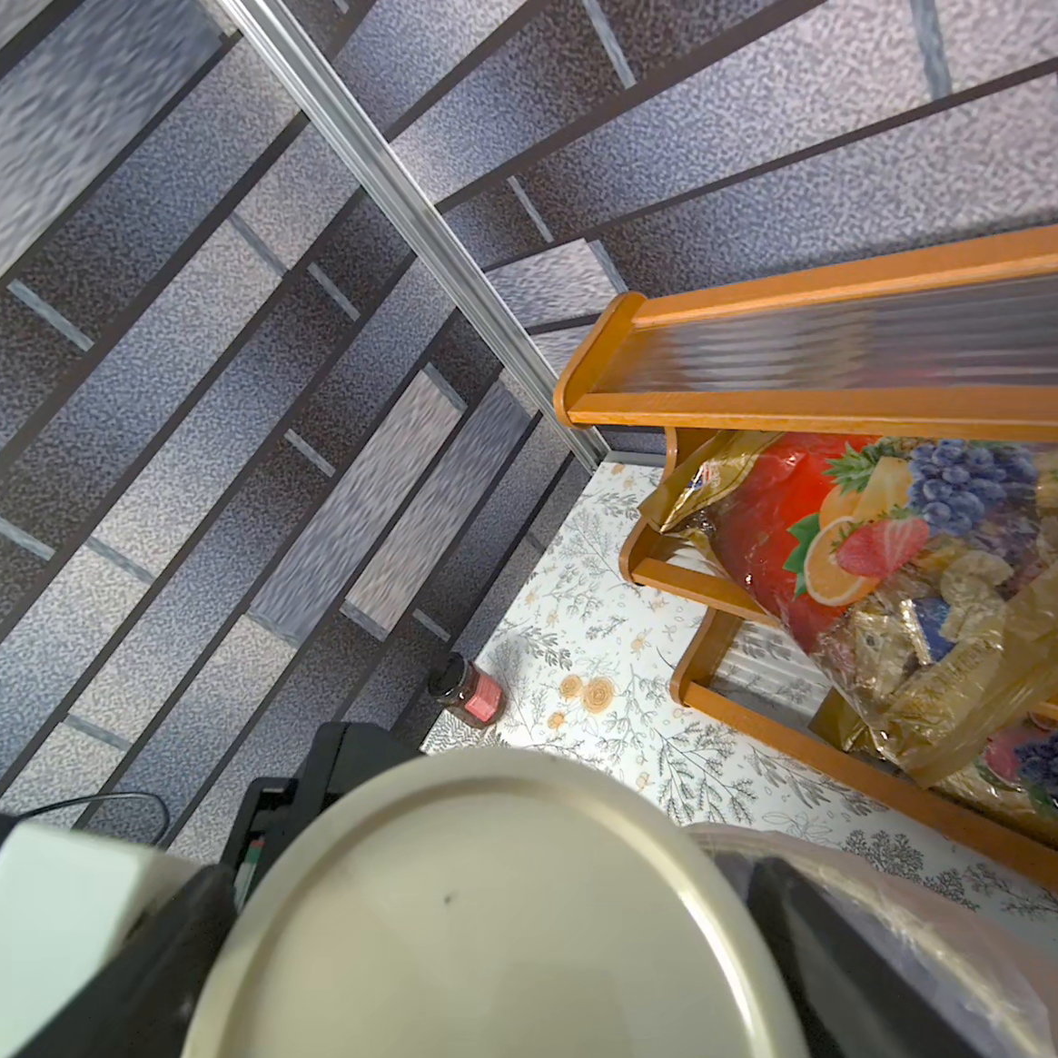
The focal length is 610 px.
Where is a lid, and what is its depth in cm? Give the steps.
Position in the image: (491, 928)
Opposite edges: (239, 919), (750, 919)
Apparent size = 750 − 239 = 511 px
True size ≈ 6.4 cm
Depth = focal length × true size ÷ apparent size = 610 × 6.4 ÷ 511 = 7.6 cm
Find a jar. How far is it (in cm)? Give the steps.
Position in the image: (461, 687)
Opposite edges: (439, 670), (499, 715)
Apparent size = √((499 − 439)² + (715 − 670)²) = 75 px
True size ≈ 8.6 cm
Depth = focal length × true size ÷ apparent size = 610 × 8.6 ÷ 75 = 69.9 cm
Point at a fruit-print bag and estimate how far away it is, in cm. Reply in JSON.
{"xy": [958, 569], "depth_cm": 29.8}
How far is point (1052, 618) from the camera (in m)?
0.274
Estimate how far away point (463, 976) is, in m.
0.076
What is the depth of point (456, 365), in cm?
78.7
